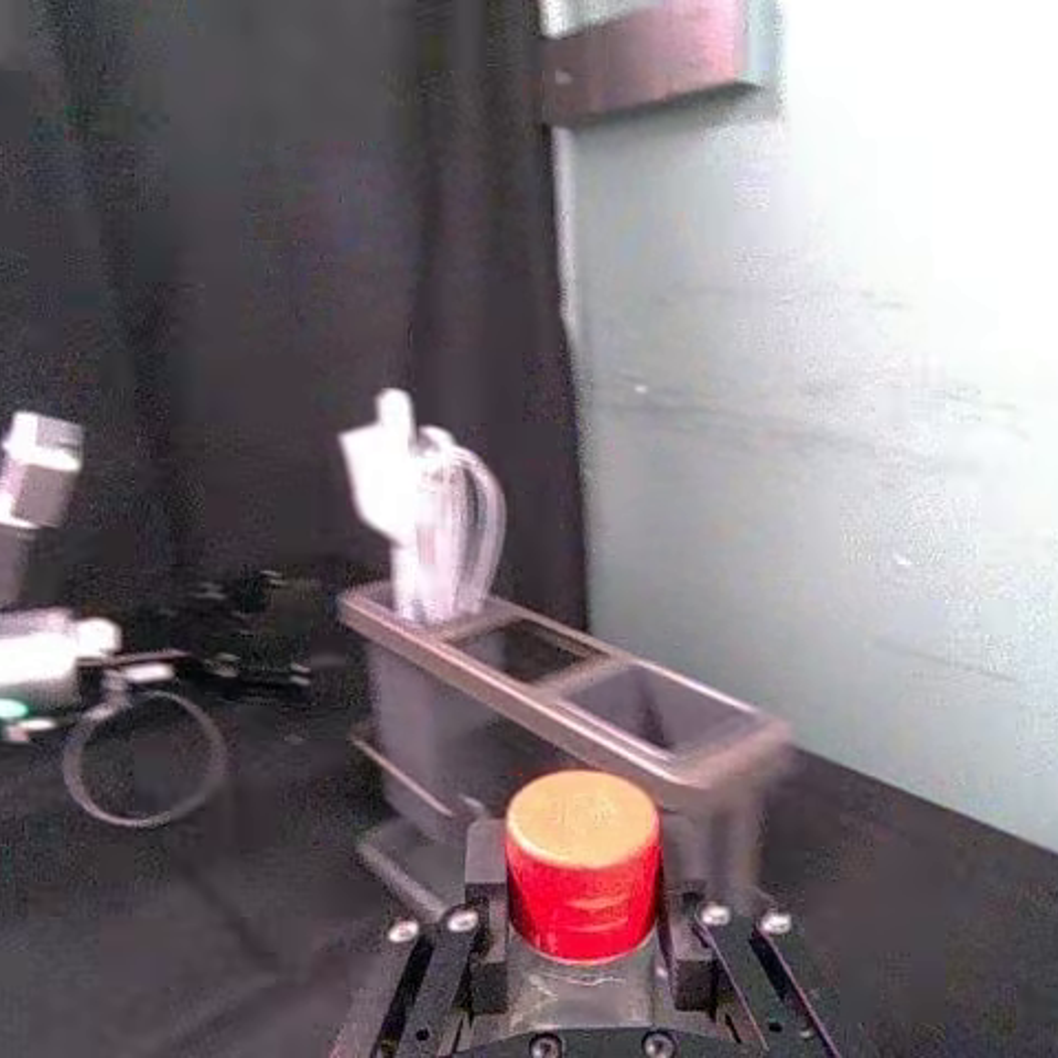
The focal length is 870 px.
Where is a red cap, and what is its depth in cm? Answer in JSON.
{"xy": [583, 827], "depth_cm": 14.2}
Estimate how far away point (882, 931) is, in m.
0.43
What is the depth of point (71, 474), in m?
0.42
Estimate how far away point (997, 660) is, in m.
0.77
